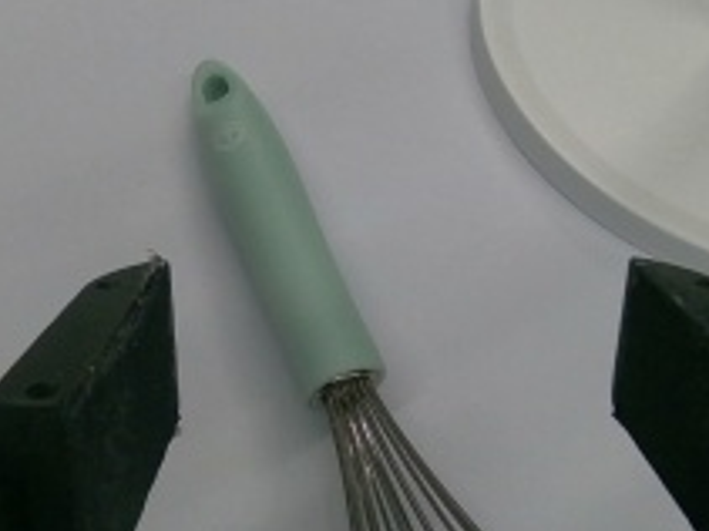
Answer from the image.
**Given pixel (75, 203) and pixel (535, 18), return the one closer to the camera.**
pixel (75, 203)

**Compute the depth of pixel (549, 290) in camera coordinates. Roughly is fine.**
22 cm

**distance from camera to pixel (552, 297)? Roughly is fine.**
22 cm

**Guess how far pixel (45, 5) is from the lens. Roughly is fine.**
26 cm

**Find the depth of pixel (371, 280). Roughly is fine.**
22 cm

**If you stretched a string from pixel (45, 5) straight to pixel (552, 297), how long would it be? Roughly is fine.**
21 cm

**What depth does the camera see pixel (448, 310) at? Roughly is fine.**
21 cm

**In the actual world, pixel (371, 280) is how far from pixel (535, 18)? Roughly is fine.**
12 cm

